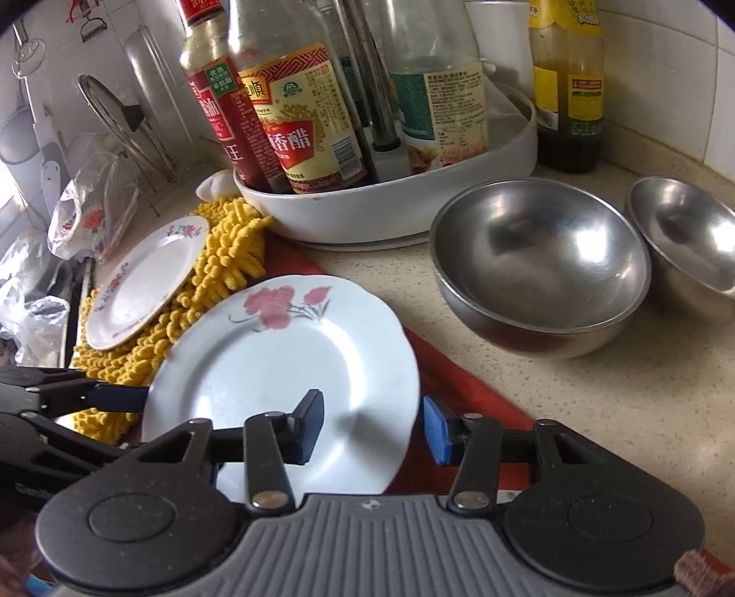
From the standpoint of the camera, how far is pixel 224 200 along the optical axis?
0.332m

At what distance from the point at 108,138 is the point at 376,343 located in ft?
1.763

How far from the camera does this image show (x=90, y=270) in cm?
40.1

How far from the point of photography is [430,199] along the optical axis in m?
0.206

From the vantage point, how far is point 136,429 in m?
0.196

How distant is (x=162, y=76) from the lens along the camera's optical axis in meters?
0.286

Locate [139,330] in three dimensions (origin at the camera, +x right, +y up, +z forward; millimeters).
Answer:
(-180, -11, 227)

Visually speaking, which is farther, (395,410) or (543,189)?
(543,189)

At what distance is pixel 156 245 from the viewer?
0.326 metres

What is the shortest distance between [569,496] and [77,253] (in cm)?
58.7

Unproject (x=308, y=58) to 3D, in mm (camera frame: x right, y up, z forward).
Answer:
(-34, 147, 152)

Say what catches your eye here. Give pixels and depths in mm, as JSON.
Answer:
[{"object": "tabletop", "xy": [596, 390], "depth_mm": 144}, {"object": "rose plate", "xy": [280, 366], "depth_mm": 195}]

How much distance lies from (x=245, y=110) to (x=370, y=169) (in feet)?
0.337

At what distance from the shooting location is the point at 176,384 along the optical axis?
7.80 inches

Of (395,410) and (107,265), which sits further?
(107,265)

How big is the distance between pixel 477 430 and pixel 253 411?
0.450 feet

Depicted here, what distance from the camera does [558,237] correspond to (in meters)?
0.172

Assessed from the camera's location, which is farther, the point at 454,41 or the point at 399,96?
the point at 399,96
